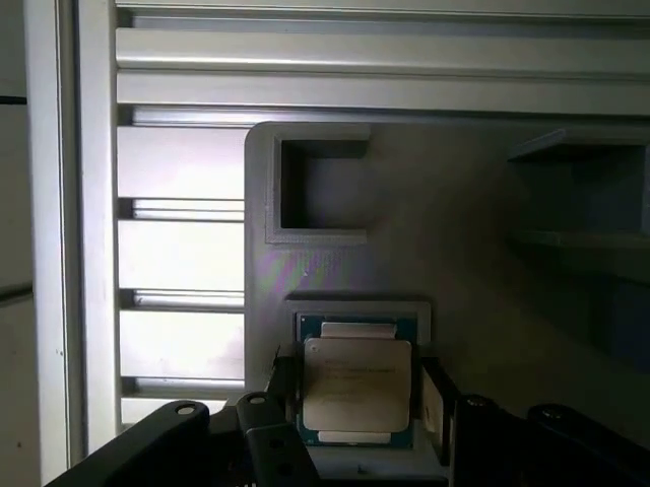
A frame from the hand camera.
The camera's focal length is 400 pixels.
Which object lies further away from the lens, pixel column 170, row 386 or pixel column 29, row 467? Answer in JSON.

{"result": "pixel column 29, row 467"}

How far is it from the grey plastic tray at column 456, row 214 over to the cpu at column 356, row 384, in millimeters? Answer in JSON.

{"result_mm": 79}

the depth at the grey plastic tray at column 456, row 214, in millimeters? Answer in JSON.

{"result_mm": 164}

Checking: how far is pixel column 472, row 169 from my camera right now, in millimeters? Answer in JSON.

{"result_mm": 163}

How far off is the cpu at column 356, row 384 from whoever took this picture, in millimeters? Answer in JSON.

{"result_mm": 156}

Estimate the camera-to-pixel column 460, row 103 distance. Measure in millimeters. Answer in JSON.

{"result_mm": 168}

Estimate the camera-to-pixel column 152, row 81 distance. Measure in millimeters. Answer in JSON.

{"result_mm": 168}

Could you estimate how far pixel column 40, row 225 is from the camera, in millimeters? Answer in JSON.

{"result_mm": 171}

